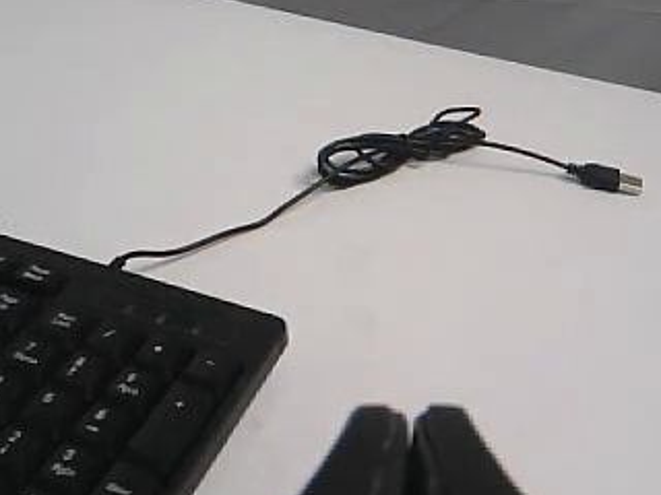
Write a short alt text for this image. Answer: A black keyboard with a bundled USB cable lies on a white table, with dark gripper tips at the bottom edge.
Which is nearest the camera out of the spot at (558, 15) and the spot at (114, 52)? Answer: Of the spot at (558, 15) and the spot at (114, 52), the lower depth value goes to the spot at (114, 52).
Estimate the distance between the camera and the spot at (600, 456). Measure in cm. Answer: In camera coordinates, the spot at (600, 456) has a depth of 36.7 centimetres.
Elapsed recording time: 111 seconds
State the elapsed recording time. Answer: The elapsed recording time is 111 seconds.
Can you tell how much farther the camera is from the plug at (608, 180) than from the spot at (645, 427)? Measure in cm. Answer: The front-to-back separation from the spot at (645, 427) back to the plug at (608, 180) is 13.9 centimetres.
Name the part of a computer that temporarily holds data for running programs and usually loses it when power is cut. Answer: RAM
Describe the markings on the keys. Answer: The black keys have small white numbers and symbols printed on them.
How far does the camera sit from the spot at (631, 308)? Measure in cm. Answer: Along the camera's viewing axis, the spot at (631, 308) is 44.5 centimetres out.
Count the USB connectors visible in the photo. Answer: Just one
